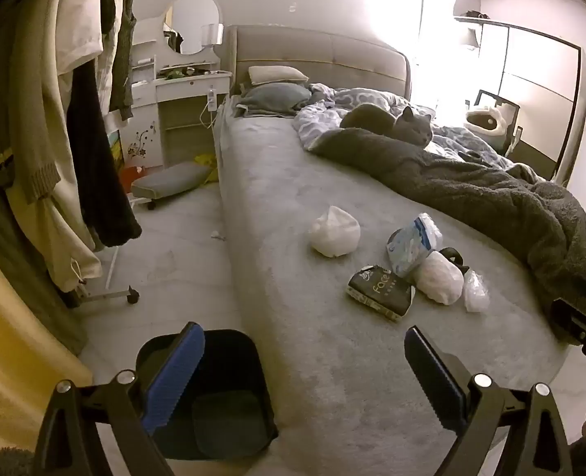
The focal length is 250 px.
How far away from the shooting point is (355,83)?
65.22 inches

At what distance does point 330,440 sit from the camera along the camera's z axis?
6.50 inches

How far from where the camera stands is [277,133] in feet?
2.761

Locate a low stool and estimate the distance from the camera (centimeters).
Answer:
(169, 182), 123.9 centimeters

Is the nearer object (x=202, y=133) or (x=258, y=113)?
(x=258, y=113)

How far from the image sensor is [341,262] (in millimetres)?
323

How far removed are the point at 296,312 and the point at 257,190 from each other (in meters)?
0.309

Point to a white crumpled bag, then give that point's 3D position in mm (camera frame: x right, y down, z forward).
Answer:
(335,237), at (54, 0, 315)

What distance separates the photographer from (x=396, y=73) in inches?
67.03

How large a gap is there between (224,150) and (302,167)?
0.592 metres

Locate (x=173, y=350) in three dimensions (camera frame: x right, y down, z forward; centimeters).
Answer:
(-4.3, 4.0, 7.6)

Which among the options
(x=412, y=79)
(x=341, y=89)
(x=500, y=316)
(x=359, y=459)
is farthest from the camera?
(x=412, y=79)

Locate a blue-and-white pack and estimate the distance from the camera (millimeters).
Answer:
[413, 241], 284 millimeters

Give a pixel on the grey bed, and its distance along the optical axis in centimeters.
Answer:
(305, 393), 20.7 centimeters

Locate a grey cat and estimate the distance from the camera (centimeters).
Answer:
(391, 125), 61.9 centimeters

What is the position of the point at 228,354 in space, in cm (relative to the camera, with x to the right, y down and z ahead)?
(-12.2, 21.4, 42.0)

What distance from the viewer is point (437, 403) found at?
0.065 metres

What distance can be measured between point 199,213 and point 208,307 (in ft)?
1.908

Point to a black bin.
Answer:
(219, 393)

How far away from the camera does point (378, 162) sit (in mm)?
529

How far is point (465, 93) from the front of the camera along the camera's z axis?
1.627 m

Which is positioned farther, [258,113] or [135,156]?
[135,156]

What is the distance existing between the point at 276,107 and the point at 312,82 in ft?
2.216
